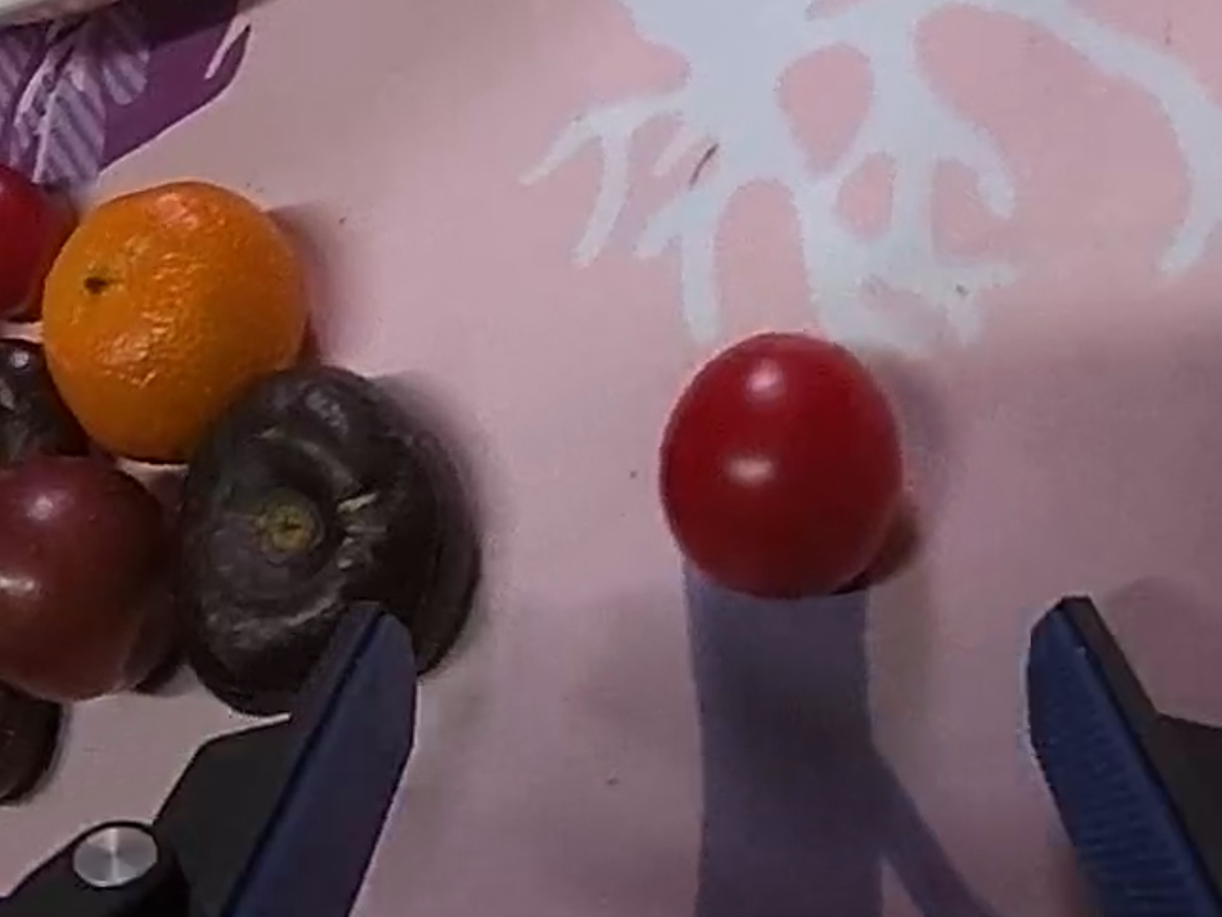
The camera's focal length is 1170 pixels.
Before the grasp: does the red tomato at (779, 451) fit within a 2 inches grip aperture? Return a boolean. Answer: true
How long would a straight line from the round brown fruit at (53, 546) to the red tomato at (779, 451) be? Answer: 4.2 inches
